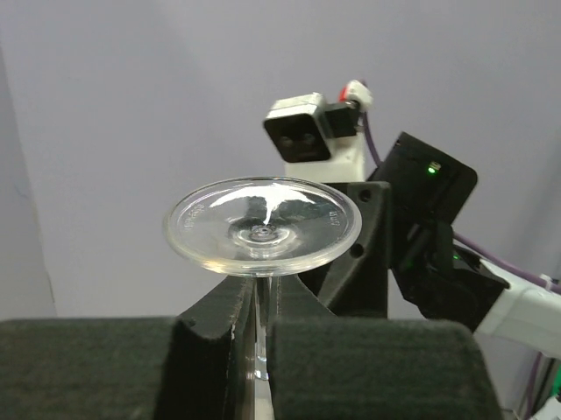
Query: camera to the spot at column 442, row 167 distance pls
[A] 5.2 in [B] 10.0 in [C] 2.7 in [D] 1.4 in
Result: B
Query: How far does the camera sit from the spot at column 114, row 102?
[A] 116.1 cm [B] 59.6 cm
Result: B
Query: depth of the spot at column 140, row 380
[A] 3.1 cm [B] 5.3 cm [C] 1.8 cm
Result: A
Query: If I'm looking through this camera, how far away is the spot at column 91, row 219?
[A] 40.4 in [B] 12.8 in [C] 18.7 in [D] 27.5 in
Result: D
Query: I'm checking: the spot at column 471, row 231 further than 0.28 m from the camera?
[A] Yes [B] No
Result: A
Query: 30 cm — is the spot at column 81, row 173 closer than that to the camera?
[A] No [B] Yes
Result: A
